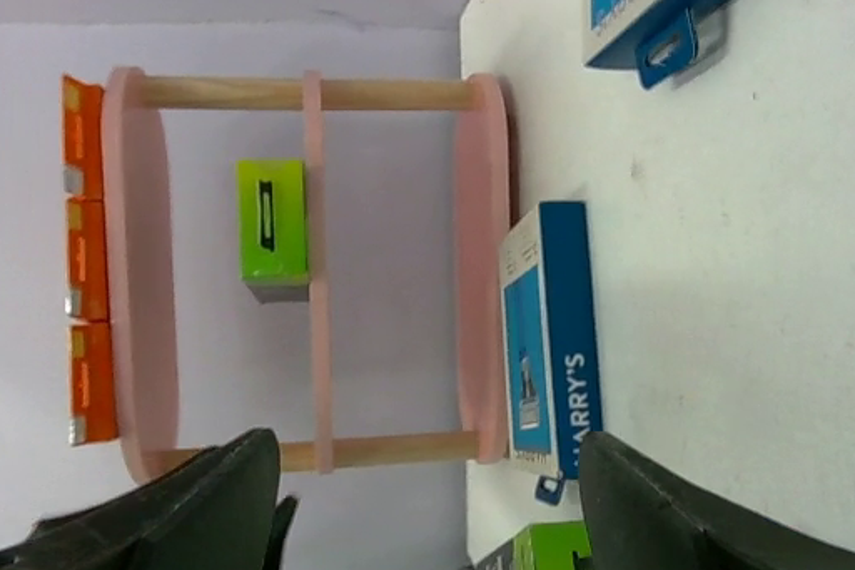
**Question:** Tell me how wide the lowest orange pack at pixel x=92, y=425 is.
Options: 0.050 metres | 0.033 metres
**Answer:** 0.033 metres

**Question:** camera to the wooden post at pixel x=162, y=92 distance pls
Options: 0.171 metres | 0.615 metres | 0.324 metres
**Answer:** 0.615 metres

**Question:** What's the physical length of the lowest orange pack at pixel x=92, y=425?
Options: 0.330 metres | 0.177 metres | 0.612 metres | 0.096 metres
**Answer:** 0.096 metres

